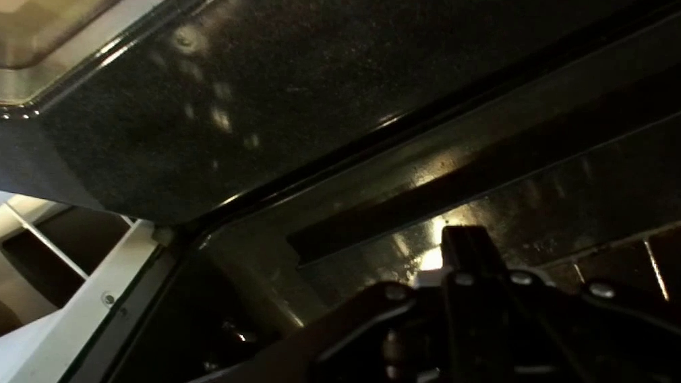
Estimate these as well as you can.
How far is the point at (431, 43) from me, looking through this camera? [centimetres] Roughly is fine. 32 centimetres
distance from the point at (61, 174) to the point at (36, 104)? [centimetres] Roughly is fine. 8 centimetres
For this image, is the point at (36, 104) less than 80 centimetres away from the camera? yes
